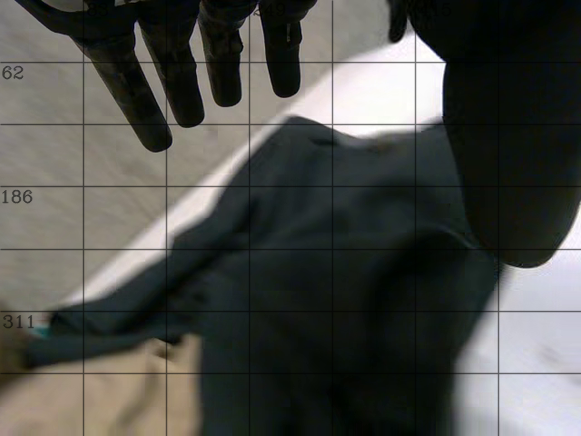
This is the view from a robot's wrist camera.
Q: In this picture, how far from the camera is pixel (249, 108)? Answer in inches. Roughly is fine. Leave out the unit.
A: 32
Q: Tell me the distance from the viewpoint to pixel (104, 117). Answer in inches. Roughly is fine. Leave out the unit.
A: 25
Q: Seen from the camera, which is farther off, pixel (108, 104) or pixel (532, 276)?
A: pixel (108, 104)
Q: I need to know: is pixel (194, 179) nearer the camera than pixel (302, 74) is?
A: yep
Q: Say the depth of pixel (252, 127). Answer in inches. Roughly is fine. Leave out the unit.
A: 32
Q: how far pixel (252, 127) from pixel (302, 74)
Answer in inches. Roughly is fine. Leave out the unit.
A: 8
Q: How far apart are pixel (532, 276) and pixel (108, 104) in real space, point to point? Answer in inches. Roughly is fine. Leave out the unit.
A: 26
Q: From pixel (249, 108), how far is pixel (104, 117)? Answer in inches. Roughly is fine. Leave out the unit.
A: 12
